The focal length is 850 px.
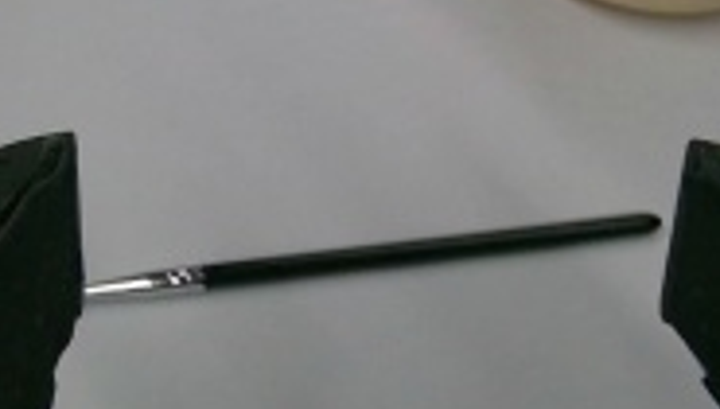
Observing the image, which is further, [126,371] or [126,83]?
[126,83]

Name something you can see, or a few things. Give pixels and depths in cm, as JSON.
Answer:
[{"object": "silver ferrule", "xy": [169, 278], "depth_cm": 20.3}]

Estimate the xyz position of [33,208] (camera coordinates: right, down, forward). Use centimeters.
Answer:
(-3.2, 0.0, 8.1)

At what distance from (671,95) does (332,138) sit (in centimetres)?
9.7

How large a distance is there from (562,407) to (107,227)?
0.115 m

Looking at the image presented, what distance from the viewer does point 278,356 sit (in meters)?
0.196

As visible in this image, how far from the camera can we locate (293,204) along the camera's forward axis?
0.218m

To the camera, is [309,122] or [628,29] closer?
[309,122]

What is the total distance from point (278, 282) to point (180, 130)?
0.054m

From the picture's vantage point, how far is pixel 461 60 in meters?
0.248

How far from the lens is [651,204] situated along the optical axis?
0.735 ft

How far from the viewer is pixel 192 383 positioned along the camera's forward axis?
7.53 inches

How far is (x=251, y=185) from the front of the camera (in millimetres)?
220

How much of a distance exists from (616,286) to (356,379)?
0.220ft

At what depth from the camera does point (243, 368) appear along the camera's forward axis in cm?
19.4

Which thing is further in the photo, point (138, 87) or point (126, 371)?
point (138, 87)

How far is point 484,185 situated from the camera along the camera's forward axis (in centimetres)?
22.4

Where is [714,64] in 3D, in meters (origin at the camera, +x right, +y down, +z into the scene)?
(0.103, -0.041, 0.252)
